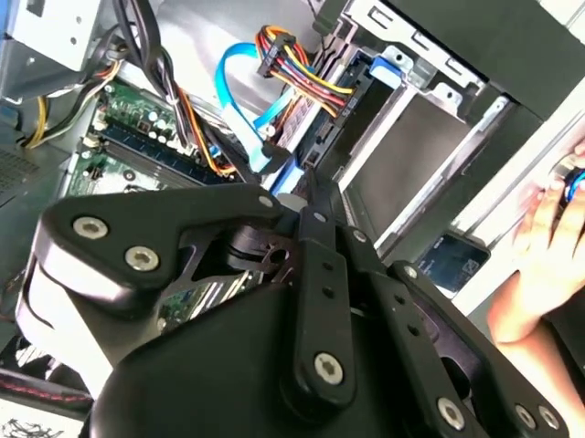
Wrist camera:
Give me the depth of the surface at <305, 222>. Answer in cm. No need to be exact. That's 12 centimetres.
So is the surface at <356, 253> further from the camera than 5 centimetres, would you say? yep
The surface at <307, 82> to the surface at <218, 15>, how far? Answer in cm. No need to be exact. Around 17 centimetres.
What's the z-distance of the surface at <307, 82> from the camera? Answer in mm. The camera is 191 millimetres from the surface at <307, 82>.
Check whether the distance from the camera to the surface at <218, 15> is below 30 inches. yep
